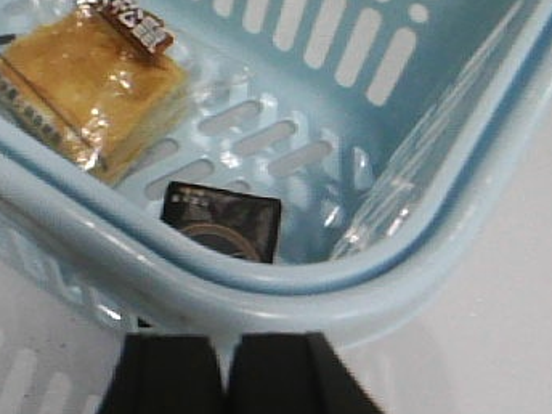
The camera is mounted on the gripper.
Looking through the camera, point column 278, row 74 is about 42 centimeters away.
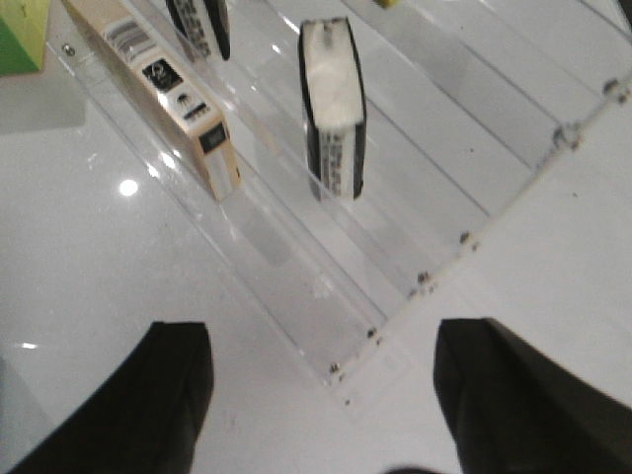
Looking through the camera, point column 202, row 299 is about 33 centimeters away.
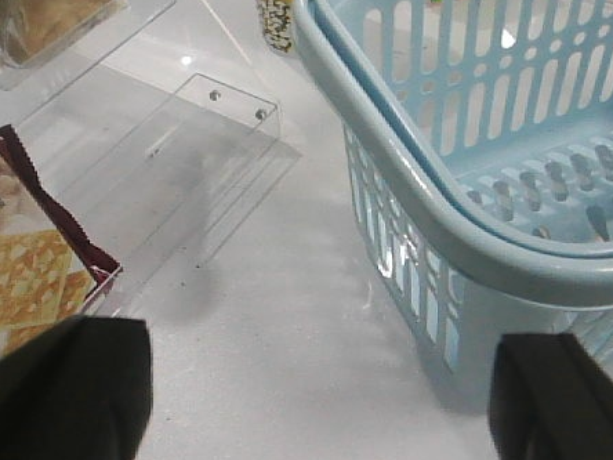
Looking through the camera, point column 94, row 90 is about 58 centimeters away.
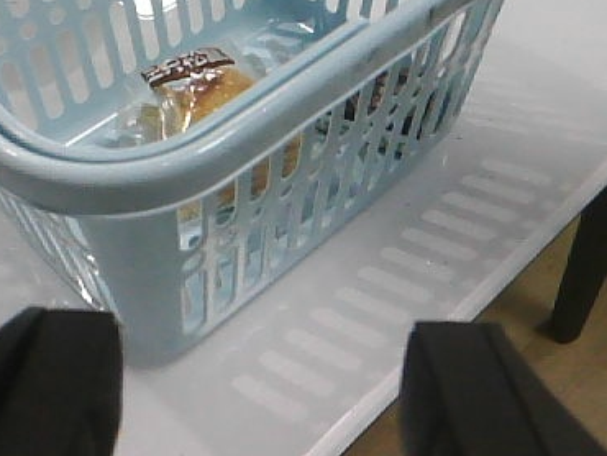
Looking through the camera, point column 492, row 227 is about 47 centimeters away.
